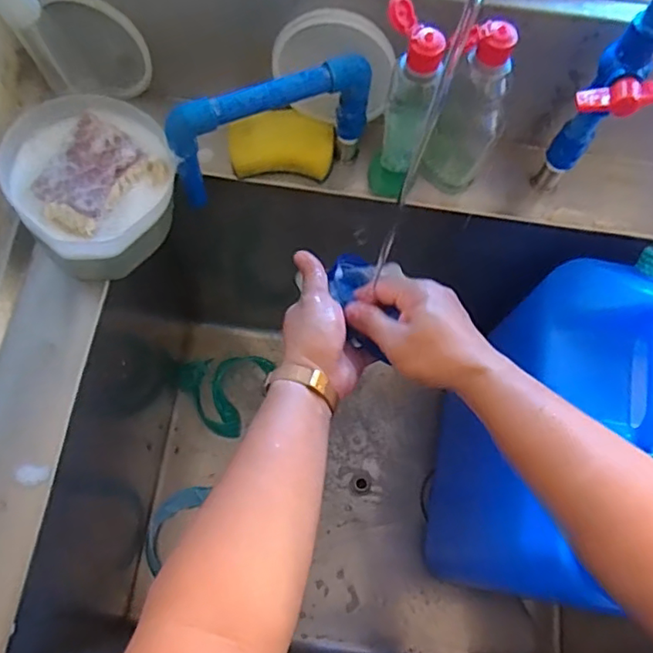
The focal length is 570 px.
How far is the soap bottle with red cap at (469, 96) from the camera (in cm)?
50.3
